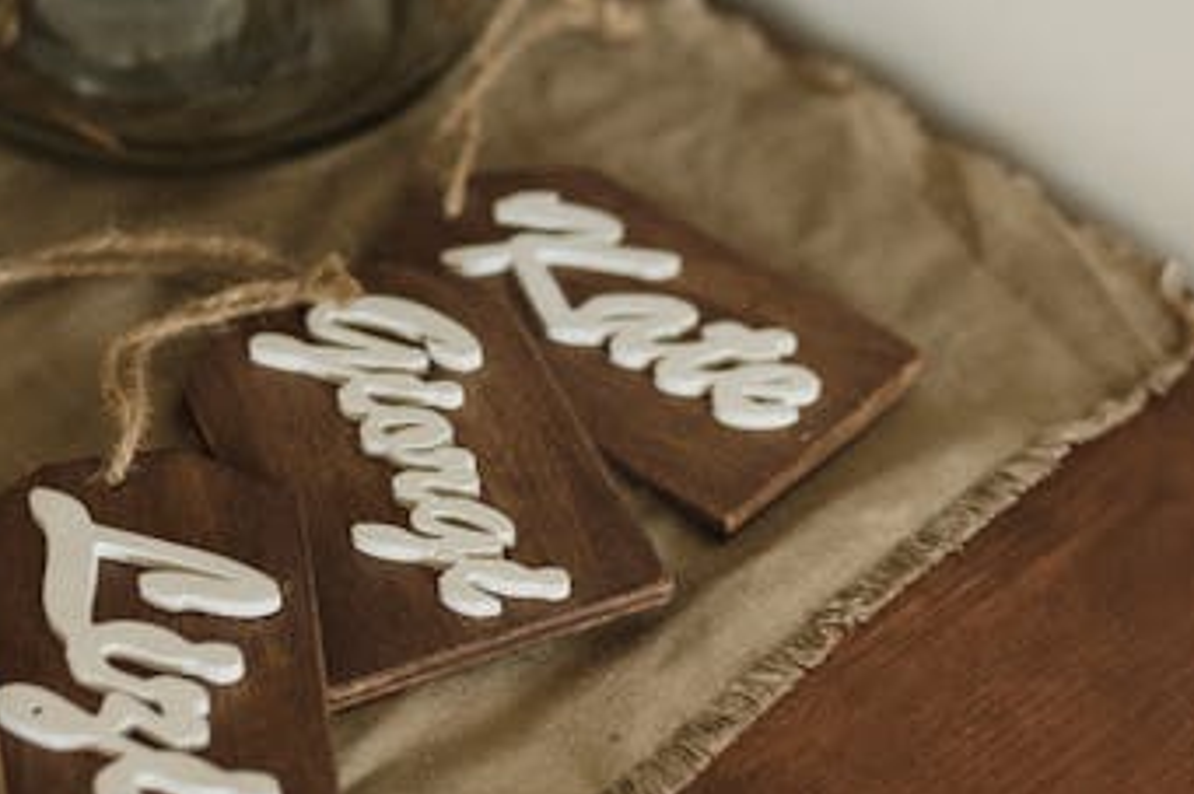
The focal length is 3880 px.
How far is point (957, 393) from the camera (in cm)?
69.0
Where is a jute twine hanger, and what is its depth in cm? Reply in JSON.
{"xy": [145, 337], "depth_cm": 65.7}
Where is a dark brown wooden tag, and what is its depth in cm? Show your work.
Location: (670, 337)
Endpoints: (425, 197), (845, 442)
Apparent span = sqrt((845 - 425)^2 + (442 - 197)^2) = 486 px
Actual span: about 8.5 cm
Distance = focal length * actual span / apparent span = 3880 * 8.5 / 486 = 67.9 cm
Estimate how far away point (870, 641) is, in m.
0.646
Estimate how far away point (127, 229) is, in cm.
70.6
